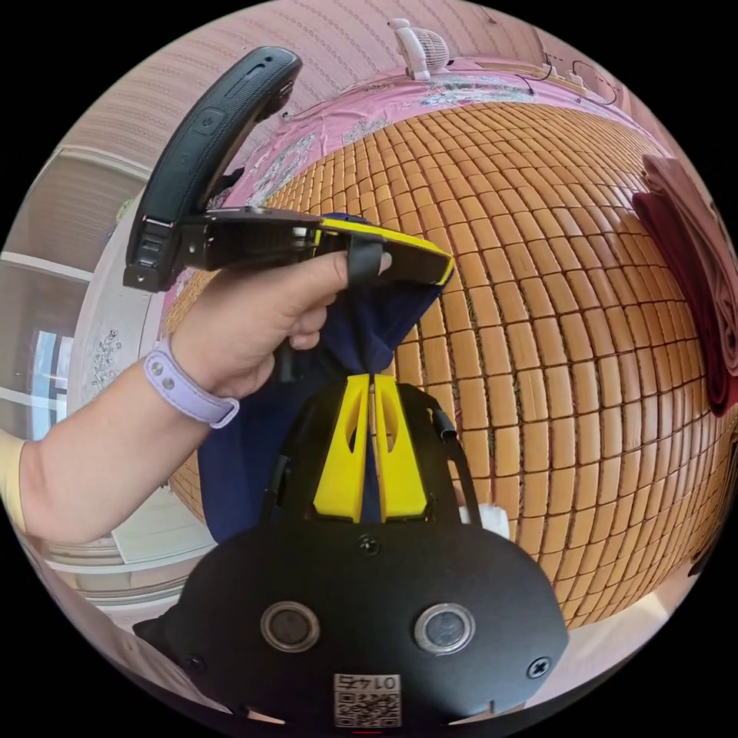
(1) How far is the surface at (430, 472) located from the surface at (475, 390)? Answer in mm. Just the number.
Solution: 107
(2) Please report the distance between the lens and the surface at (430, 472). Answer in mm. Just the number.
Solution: 66
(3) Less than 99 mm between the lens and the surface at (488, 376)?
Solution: no
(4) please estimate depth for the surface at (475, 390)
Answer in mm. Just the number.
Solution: 152
